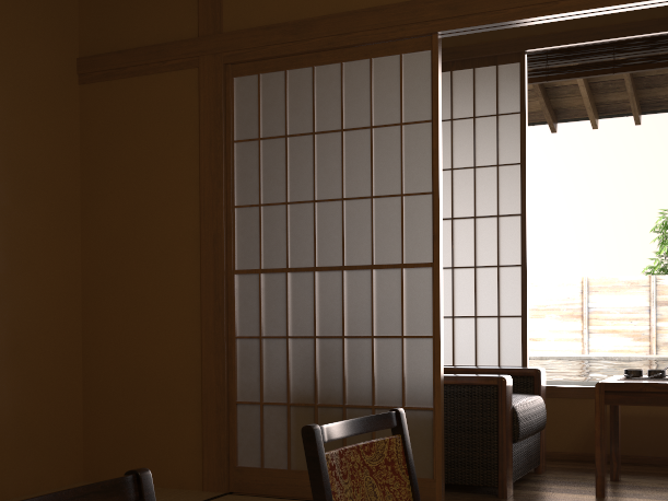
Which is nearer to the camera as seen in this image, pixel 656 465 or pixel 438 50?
pixel 438 50

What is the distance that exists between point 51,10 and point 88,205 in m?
0.92

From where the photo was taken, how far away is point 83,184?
4704mm

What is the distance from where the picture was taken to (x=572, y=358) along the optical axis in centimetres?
1072

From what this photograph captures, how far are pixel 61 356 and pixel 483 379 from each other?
1.96 meters

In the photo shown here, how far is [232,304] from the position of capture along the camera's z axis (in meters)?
4.36

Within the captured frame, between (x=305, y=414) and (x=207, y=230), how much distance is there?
126 inches

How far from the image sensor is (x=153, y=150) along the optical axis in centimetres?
455

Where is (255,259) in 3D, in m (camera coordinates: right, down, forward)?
(-0.67, 0.08, 8.28)

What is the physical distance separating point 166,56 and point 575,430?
294cm

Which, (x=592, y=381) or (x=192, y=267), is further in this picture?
(x=592, y=381)

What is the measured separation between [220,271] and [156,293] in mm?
360

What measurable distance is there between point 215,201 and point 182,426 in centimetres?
104

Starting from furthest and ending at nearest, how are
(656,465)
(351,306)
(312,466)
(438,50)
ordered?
(351,306) → (656,465) → (438,50) → (312,466)

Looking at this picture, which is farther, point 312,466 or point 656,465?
point 656,465

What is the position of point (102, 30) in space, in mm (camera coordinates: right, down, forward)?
(-1118, -1058, 4712)

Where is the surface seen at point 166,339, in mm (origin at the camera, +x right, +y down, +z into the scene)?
(-779, 414, 4465)

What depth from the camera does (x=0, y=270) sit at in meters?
4.16

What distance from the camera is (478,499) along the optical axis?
414 centimetres

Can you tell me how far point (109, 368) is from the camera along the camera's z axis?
15.0ft

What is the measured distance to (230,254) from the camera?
438cm

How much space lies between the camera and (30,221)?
14.3 feet

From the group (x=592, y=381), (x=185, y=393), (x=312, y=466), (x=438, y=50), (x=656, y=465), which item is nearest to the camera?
(x=312, y=466)
